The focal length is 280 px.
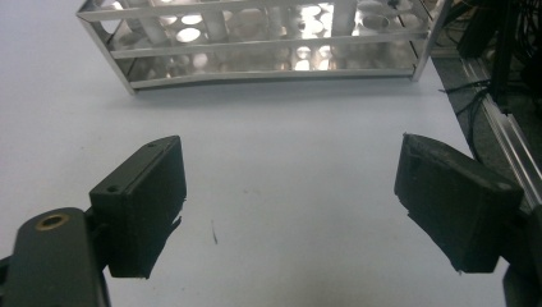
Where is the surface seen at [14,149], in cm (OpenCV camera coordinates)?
(-20.2, -0.3, 21.8)

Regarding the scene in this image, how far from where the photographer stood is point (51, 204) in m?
0.185

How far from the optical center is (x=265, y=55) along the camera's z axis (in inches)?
8.54

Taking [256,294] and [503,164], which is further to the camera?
[503,164]

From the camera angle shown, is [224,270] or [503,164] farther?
[503,164]

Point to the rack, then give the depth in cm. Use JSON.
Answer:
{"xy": [269, 44], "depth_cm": 20.1}

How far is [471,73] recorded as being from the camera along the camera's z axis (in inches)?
49.65

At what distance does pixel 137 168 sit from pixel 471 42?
1.614 metres

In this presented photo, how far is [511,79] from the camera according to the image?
3.731ft

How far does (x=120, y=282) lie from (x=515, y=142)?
129.6cm

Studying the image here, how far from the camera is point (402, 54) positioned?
21.7 centimetres

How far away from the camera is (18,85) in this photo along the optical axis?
26.7 centimetres

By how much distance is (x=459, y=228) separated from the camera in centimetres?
7.2

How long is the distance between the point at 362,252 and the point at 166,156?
4.50 inches

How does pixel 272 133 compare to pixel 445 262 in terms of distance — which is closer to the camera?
pixel 445 262

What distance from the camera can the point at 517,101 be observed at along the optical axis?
3.679 ft

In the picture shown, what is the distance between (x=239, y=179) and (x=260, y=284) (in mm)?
65

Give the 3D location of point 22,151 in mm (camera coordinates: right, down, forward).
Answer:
(-194, -1, 215)
